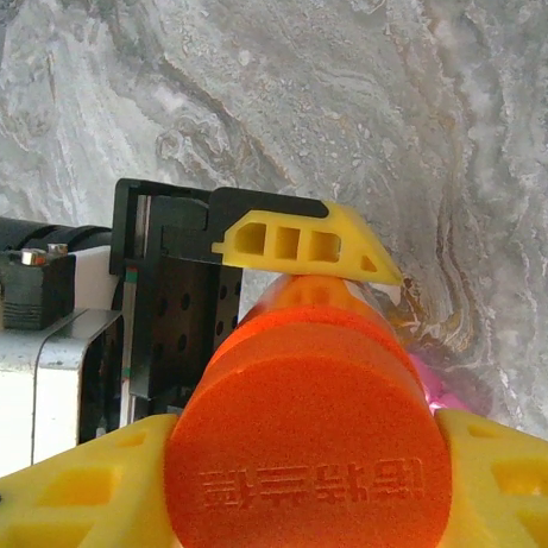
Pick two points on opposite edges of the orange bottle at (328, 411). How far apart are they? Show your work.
True size ≈ 4.0 cm
Edge pixels: (184, 411), (429, 411)
Apparent size = 429 - 184 = 245 px
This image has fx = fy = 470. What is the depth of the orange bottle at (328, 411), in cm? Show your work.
Depth = focal length × true size / apparent size = 470 × 4.0 / 245 = 7.7 cm
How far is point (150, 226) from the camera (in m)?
0.156
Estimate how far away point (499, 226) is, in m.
0.226
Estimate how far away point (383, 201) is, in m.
0.262
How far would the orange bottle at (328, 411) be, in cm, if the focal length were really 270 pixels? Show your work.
Depth = focal length × true size / apparent size = 270 × 4.0 / 245 = 4.4 cm
